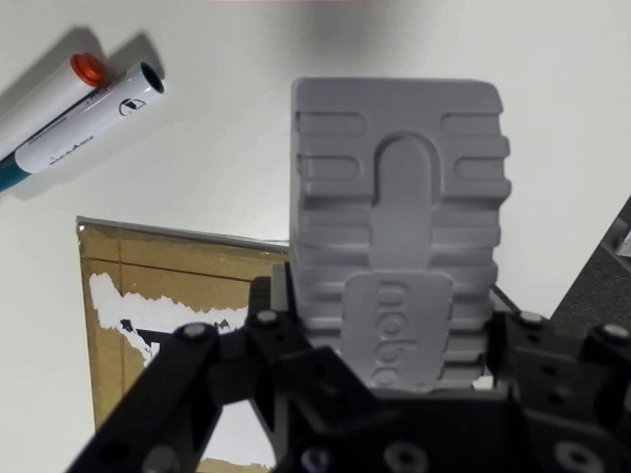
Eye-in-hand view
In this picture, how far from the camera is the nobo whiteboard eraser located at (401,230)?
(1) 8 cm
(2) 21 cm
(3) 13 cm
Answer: (3) 13 cm
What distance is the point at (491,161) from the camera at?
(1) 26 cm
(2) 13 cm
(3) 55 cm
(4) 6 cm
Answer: (2) 13 cm
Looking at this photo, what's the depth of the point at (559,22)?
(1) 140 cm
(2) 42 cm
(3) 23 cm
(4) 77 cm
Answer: (3) 23 cm
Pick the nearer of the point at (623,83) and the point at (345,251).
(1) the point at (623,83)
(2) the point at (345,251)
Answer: (2) the point at (345,251)
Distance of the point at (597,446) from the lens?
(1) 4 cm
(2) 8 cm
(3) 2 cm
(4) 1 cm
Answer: (2) 8 cm
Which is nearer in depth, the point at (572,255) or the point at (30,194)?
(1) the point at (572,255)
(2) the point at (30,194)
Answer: (2) the point at (30,194)
